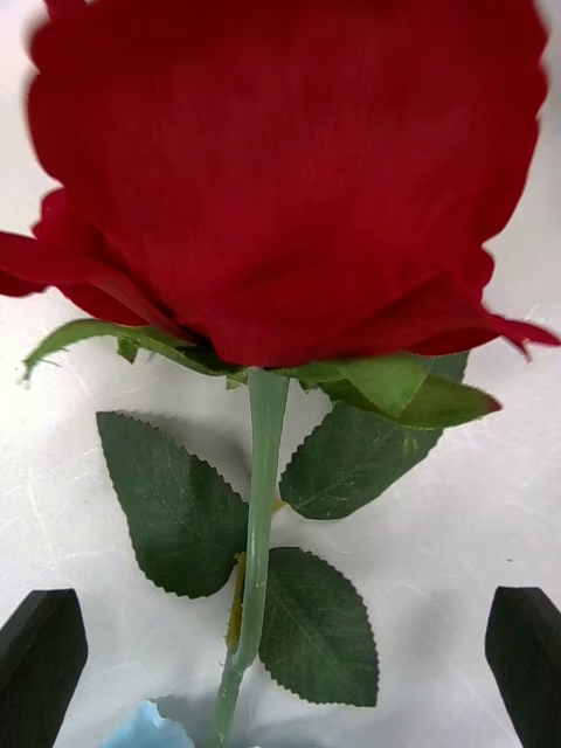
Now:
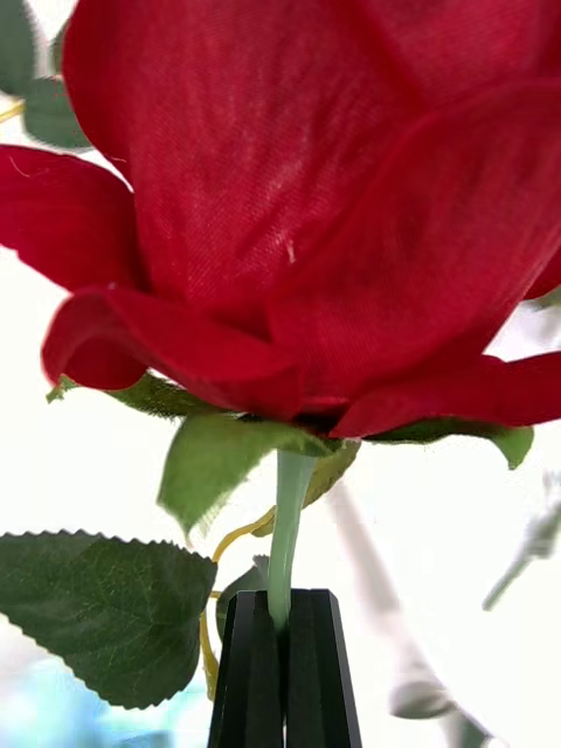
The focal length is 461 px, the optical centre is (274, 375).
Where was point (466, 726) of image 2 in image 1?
out of view
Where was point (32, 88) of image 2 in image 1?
out of view
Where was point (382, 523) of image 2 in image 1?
out of view
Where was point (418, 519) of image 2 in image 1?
out of view
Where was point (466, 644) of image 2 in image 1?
out of view
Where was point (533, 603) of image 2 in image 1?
out of view
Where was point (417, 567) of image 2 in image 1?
out of view
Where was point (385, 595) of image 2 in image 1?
out of view
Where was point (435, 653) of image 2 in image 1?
out of view
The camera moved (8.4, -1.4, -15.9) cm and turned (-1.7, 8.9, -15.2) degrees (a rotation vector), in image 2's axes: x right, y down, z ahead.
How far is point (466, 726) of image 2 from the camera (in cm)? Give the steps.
Match in image 1: out of view, so can't triangulate
Estimated depth: about 34.7 cm
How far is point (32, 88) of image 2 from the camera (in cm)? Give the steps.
Match in image 1: out of view, so can't triangulate
Estimated depth: about 24.5 cm
